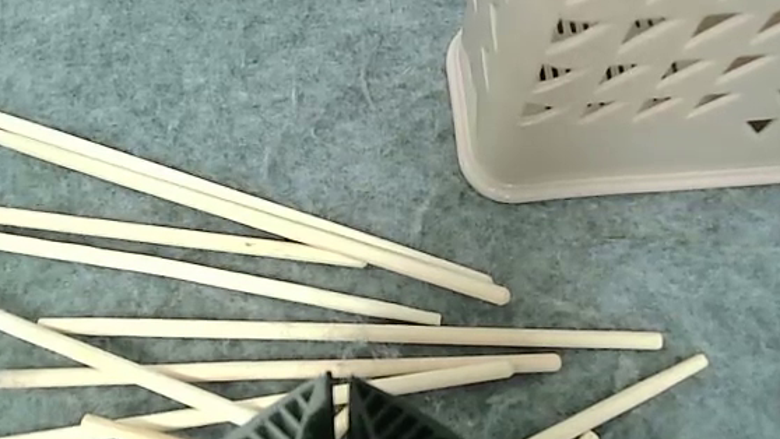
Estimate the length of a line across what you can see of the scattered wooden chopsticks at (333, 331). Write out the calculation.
Actual size ≈ 19.6 cm
Edge pixels: (42, 324), (662, 341)
Size in the image = √((662 − 42)² + (341 − 324)²) = 620 px
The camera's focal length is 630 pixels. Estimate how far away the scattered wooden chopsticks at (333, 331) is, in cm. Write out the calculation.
Distance from the camera = focal length × actual size / size in the image = 630 × 19.6 / 620 = 19.9 cm
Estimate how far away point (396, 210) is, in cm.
21.4
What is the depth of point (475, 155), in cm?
20.9
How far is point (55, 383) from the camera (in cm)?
19.4
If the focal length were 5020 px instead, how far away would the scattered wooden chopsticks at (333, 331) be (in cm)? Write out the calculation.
Distance from the camera = focal length × actual size / size in the image = 5020 × 19.6 / 620 = 158.7 cm
